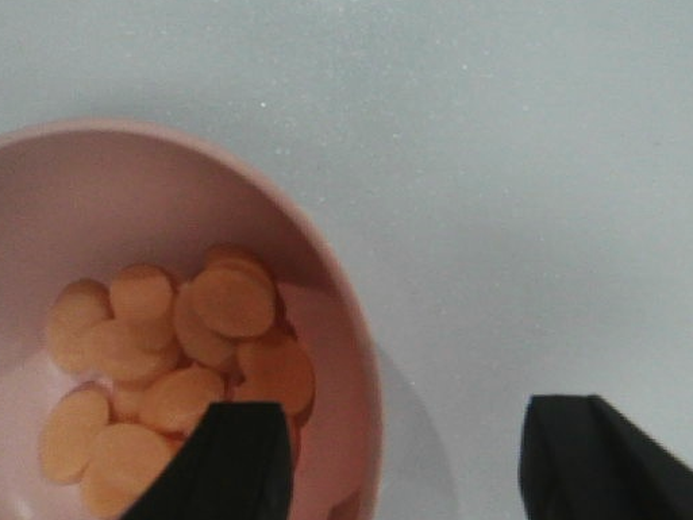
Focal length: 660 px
Up-down offset from the TCP line to the pink bowl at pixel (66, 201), per the wrist camera in mm? Use a full sentence. -> On the wrist cam picture, the pink bowl is away from where the fingers aim, vertically, by 26 mm up.
Where does the pink bowl sit, left or right, with respect to the gripper? Use a full sentence. -> With respect to the fingers, the pink bowl is located on the left.
how far ahead of the gripper tips is the pink bowl along its axis
Answer in mm. Use a full sentence. -> Along the tool axis, the pink bowl sits beyond the tool tip by 69 mm.
